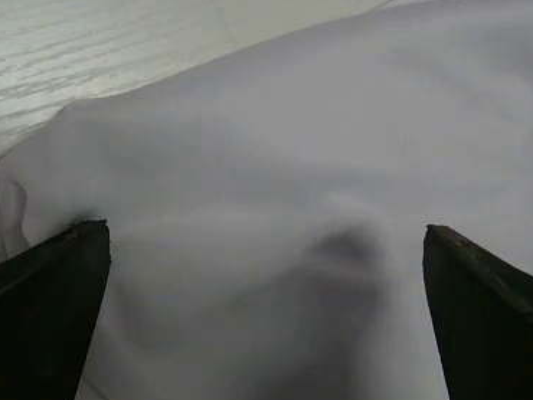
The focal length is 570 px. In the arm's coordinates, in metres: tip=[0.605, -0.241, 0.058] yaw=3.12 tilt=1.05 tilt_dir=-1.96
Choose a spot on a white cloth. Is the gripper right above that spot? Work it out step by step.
White cloth: pixel (323, 213)
Where the gripper would land: (228, 233)
Gap right in the image ≈ 0.032 m
Gap up in the image ≈ 0.007 m
Image right, in the arm's axes = (cos(yaw), sin(yaw)) = (cos(3.12), sin(3.12)) = (-1.000, 0.022)
Image up, in the arm's axes = (-sin(yaw), cos(yaw)) = (-0.022, -1.000)
Move = gap right × image right + gap up × image up = 0.032 × (-1.000, 0.022) + 0.007 × (-0.022, -1.000) = (-0.032, -0.006) m
Goal = tip + move = (0.605, -0.241) + (-0.032, -0.006) = (0.573, -0.247) m
Length of the move = √((-0.032)² + (-0.006)²) = 0.033 m
Lined up (within 0.02 m)? 0.033 ≥ 0.02, so no
